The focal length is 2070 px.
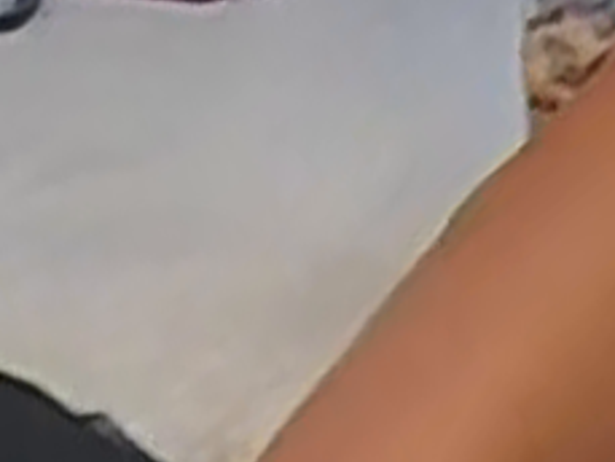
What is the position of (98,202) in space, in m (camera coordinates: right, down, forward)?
(-0.054, -0.007, 0.534)

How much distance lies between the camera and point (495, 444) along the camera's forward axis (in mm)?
317

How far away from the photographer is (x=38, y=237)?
0.520m

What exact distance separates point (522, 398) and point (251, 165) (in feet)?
0.786

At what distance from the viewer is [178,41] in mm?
595

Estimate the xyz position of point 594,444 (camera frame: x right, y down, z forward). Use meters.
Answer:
(0.046, 0.034, 0.334)

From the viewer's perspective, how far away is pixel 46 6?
1.963ft

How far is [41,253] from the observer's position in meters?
0.516

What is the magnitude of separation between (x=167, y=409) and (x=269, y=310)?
48 millimetres

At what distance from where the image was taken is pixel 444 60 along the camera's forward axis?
0.590m

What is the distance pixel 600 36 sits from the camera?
1.300 m

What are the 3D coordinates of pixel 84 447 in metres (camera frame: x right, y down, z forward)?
(-0.048, 0.046, 0.442)

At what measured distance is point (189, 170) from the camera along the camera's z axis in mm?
549

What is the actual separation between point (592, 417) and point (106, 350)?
0.604ft

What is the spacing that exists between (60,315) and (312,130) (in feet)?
0.339

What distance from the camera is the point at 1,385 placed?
0.462 m
